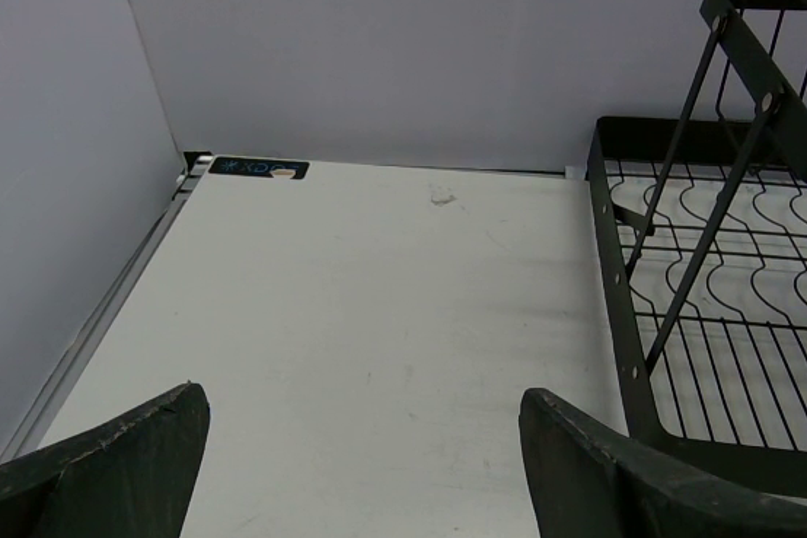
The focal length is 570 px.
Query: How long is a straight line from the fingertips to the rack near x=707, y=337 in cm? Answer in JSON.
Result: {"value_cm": 40.2}
